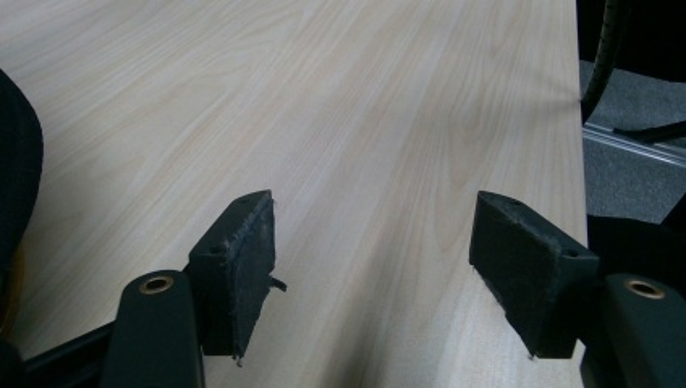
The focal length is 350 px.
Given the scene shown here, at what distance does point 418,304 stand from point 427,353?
20 millimetres

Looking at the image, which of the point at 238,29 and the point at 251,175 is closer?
the point at 251,175

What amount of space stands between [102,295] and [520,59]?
319 mm

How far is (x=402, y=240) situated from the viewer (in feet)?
0.565

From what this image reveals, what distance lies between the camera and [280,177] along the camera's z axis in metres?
0.193

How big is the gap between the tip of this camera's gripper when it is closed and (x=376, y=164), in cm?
9.3

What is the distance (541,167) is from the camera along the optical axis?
8.24 inches

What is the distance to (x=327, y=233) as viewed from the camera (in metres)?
0.172

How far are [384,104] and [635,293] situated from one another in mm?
192

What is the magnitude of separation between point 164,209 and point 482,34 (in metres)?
0.288

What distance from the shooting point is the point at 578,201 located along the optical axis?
0.195 meters

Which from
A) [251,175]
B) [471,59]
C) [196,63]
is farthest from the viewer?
[471,59]

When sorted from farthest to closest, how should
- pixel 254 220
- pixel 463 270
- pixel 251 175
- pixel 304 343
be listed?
pixel 251 175, pixel 463 270, pixel 304 343, pixel 254 220

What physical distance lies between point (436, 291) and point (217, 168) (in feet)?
0.426

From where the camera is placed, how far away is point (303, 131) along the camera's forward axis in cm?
21.5

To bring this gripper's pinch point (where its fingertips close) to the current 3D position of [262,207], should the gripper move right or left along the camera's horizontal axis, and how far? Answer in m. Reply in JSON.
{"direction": "left", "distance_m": 0.031}

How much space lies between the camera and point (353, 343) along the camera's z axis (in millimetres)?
141

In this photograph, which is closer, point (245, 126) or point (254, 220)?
point (254, 220)

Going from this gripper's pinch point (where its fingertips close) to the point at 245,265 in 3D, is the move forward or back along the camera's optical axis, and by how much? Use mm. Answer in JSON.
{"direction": "back", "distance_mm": 36}

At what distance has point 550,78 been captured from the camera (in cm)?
26.8

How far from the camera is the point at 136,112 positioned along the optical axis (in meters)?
0.217

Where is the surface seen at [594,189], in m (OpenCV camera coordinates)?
(0.818, -0.014, 1.134)

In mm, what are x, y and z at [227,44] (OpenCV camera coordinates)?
(-89, -116, 270)

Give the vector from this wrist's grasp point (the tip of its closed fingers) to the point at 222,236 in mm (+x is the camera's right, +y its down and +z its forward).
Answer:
(-36, 2, -38)

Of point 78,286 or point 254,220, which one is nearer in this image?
point 254,220

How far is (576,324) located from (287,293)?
11.0 cm

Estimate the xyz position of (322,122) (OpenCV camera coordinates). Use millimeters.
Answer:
(-13, -46, 222)
